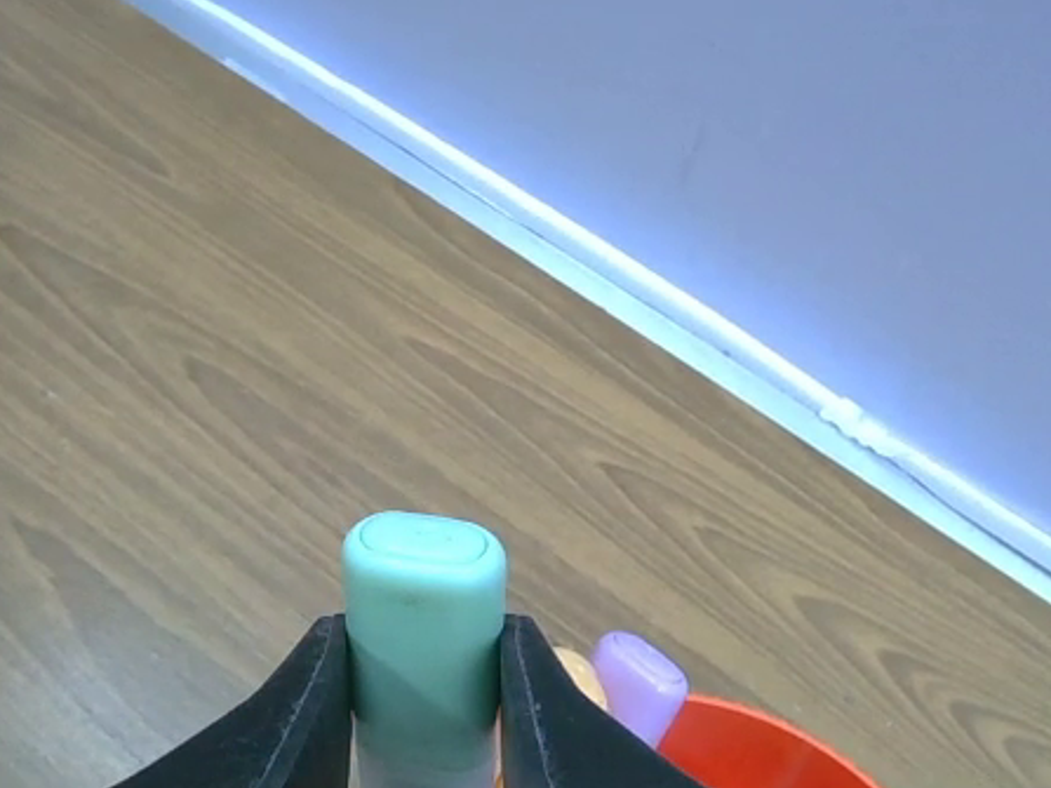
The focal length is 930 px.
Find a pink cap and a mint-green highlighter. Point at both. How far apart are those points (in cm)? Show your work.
Pink cap: at (643, 683), depth: about 20.3 cm
Mint-green highlighter: at (424, 577), depth: about 12.8 cm
Difference across the image: about 5.3 cm
Depth difference = 20.3 - 12.8 = 7.5 cm
Total distance = sqrt(difference across the image^2 + depth difference^2) = sqrt(5.3^2 + 7.5^2) = 9.2 cm
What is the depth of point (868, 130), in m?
0.316
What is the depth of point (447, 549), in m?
0.129
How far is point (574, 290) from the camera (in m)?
0.418
